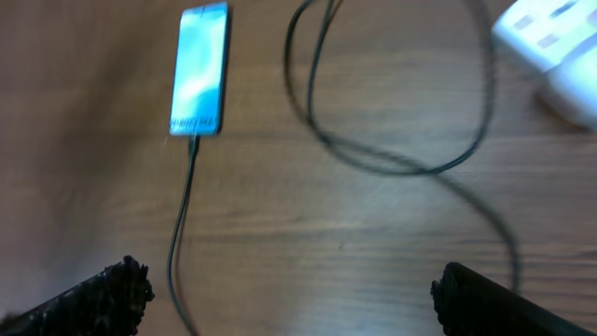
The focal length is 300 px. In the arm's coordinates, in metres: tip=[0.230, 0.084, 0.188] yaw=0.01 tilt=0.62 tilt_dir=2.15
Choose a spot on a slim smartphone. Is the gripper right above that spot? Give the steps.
Slim smartphone: pixel (201, 54)
Going straight down, the gripper lands at: (374, 220)
Offset right in the image ≈ -0.201 m
Offset up in the image ≈ 0.192 m
Image right, in the arm's axes = (cos(yaw), sin(yaw)) = (cos(0.01), sin(0.01)) = (1.000, 0.010)
Image up, in the arm's axes = (-sin(yaw), cos(yaw)) = (-0.010, 1.000)
Move = offset right · image right + offset up · image up = -0.201 · (1.000, 0.010) + 0.192 · (-0.010, 1.000) = (-0.203, 0.190) m
New position = tip + move = (0.230, 0.084) + (-0.203, 0.190) = (0.027, 0.274) m
Distance to move = √((-0.203)² + 0.190²) = 0.278 m
Lined up (within 0.02 m)? 0.278 ≥ 0.02, so no
